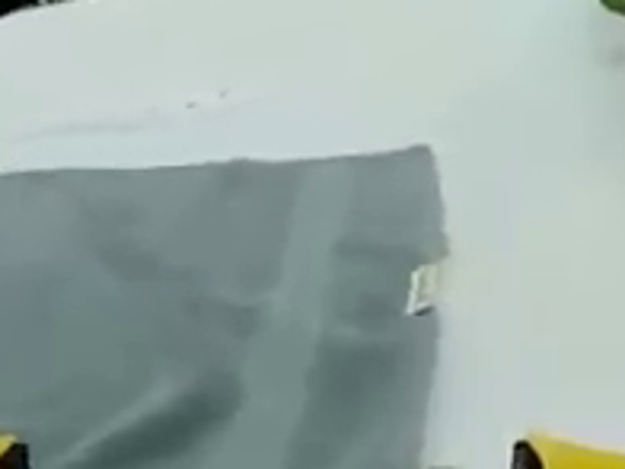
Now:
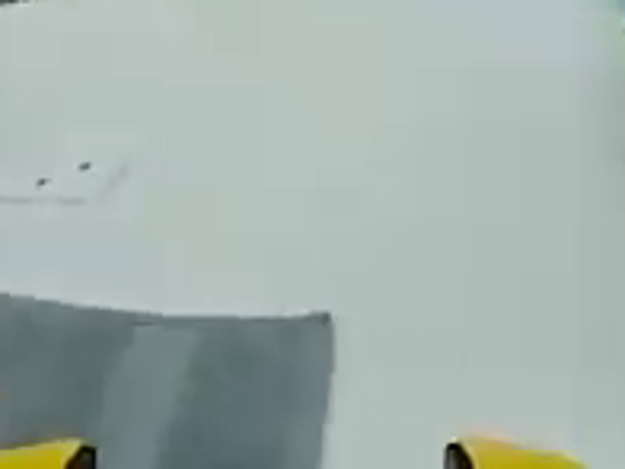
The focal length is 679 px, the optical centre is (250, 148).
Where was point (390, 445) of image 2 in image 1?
[476, 199]
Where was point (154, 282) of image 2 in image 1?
[302, 145]
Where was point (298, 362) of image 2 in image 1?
[411, 170]
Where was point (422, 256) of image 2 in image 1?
[474, 119]
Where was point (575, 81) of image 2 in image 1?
[562, 26]
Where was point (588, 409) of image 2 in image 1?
[585, 178]
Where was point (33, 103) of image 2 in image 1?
[148, 62]
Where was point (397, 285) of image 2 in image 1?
[461, 132]
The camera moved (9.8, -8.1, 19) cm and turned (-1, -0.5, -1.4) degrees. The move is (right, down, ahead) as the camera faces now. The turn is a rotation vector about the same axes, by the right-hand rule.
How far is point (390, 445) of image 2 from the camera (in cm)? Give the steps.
Match in image 1: (476, 199)
Lens distortion: too large to triangulate
Estimated depth: about 23.2 cm
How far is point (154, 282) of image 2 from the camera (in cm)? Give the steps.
Match in image 1: (302, 145)
Lens distortion: small
With the camera's turn undone = (302, 145) rotated by (1, 0.5, 1.4) degrees = (308, 134)
Disparity in x = 308 - 154 = 154 px
Pixels from centre = 308 - 250 = 58 px
Depth = (focal length * move right - pixels from centre * move ahead) / disparity = (679 * 9.8 - 58 * 19) / 154 = (6654.2 - 1102) / 154 = 5552.2 / 154 = 36.1 cm
